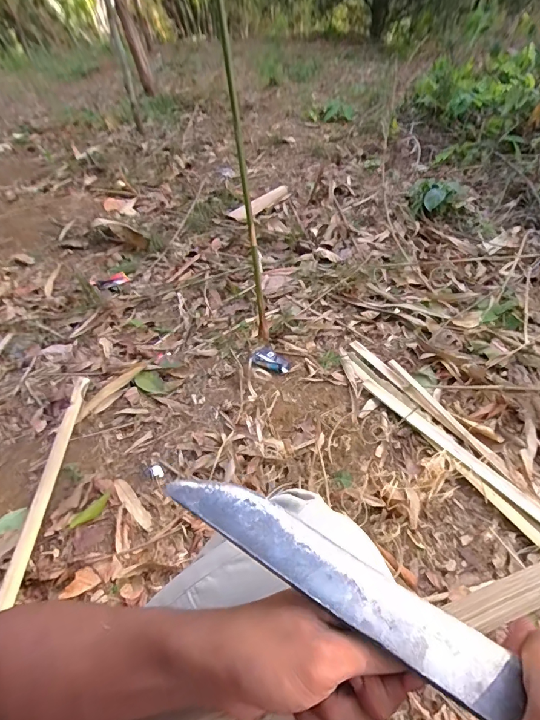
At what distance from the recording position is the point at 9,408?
2.972 ft

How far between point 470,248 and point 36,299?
148.9 centimetres

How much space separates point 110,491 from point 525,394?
90.2 centimetres

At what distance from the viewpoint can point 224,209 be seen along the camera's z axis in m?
1.682

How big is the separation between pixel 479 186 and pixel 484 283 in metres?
0.811

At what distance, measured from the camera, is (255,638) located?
0.207 m

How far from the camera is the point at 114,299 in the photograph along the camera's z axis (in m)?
1.270

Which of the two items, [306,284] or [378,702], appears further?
[306,284]

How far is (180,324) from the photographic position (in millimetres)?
1153

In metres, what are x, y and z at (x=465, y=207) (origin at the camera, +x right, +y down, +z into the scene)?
(0.801, -0.623, 1.603)

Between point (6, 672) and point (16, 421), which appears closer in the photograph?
point (6, 672)

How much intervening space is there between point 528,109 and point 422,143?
501 mm

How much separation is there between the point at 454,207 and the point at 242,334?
1.114m

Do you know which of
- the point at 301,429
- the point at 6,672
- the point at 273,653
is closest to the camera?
the point at 273,653

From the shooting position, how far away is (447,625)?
21.0 cm

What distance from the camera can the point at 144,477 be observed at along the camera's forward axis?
0.782 meters

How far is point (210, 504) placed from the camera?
0.240m

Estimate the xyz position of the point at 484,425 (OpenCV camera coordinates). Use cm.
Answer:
(44.8, 13.6, 81.9)

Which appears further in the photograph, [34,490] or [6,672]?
[34,490]

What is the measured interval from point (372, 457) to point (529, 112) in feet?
6.543

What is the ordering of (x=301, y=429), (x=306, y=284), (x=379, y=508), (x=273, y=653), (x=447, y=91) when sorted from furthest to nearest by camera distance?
(x=447, y=91)
(x=306, y=284)
(x=301, y=429)
(x=379, y=508)
(x=273, y=653)

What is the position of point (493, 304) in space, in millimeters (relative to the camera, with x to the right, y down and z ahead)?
(636, -159, 1114)

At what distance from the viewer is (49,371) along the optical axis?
1.009 m
